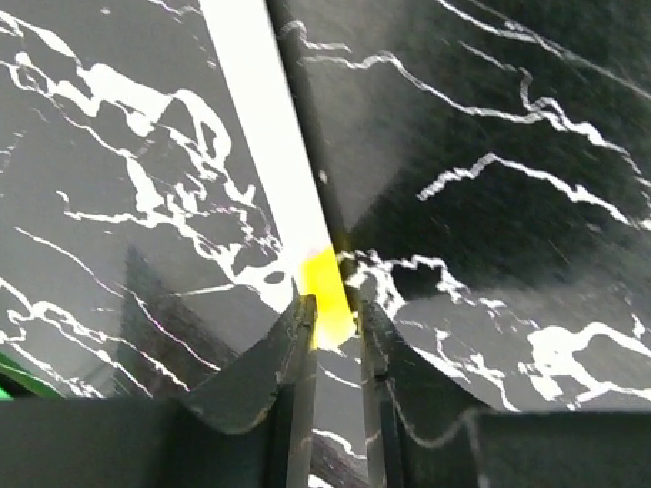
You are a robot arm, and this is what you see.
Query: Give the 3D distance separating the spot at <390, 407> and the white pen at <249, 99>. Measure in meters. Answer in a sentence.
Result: distance from the spot at <390, 407> to the white pen at <249, 99> is roughly 0.085 m
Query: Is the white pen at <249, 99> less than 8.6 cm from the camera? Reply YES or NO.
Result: NO.
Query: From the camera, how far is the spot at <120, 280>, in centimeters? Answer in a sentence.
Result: The spot at <120, 280> appears at a camera distance of 21.4 cm.
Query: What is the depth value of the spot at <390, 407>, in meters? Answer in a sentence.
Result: The depth of the spot at <390, 407> is 0.077 m.
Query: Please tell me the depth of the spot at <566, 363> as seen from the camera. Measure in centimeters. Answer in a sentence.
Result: The spot at <566, 363> is at a depth of 13.7 cm.
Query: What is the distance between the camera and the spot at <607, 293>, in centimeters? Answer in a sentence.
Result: The camera sees the spot at <607, 293> at a depth of 12.1 cm.
